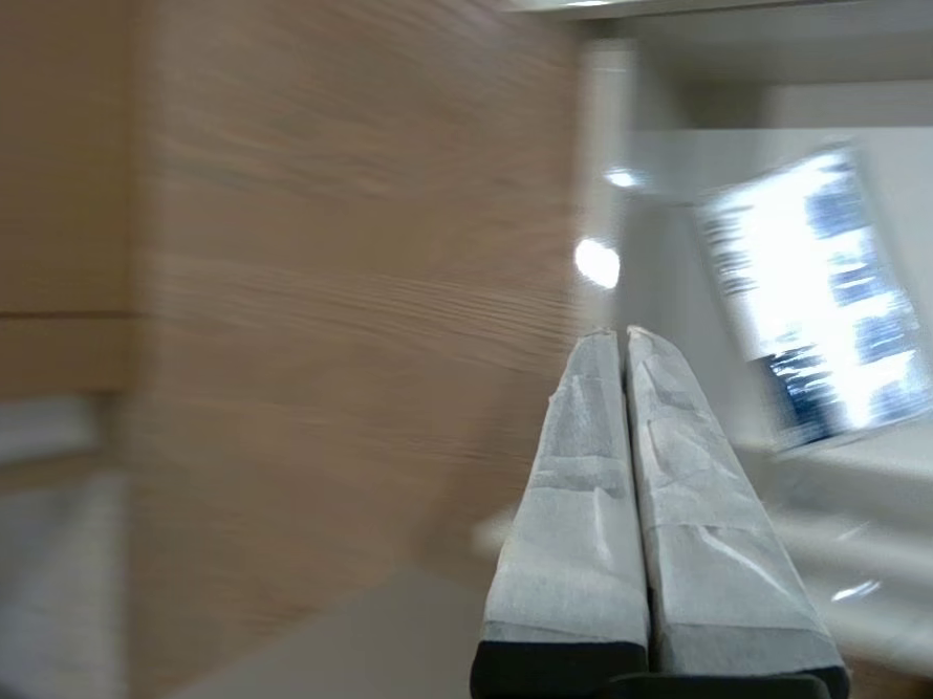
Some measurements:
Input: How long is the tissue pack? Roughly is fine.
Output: 185 mm.
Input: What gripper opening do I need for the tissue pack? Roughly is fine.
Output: 110 mm.
